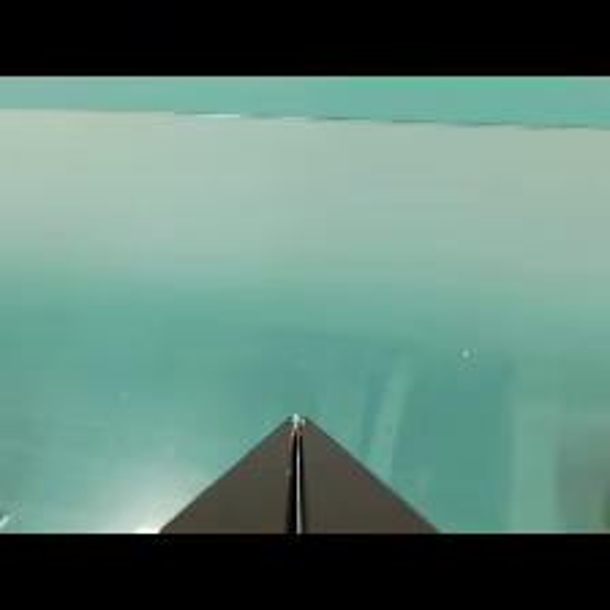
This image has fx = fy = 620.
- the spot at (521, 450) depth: 18.4 in
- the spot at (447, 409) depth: 19.3 in
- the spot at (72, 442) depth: 20.8 in
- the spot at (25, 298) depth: 23.6 in
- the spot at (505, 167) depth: 23.4 in
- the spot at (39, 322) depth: 23.1 in
